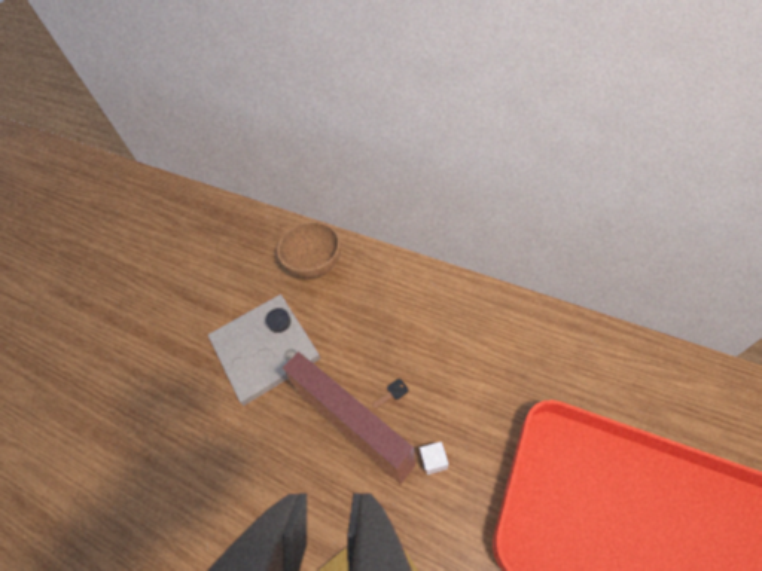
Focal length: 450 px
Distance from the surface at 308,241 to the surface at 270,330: 16.0 centimetres
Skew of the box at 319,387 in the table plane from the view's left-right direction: 41°
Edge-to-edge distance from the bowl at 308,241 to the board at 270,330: 3.4 centimetres
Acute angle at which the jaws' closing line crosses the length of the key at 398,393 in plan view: 35°
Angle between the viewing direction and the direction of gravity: 34°
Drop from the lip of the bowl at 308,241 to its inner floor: 3.9 centimetres
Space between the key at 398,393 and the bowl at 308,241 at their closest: 18.6 centimetres
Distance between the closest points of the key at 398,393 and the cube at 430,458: 6.9 centimetres
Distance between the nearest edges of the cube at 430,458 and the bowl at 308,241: 27.5 centimetres
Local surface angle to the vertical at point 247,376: 90°
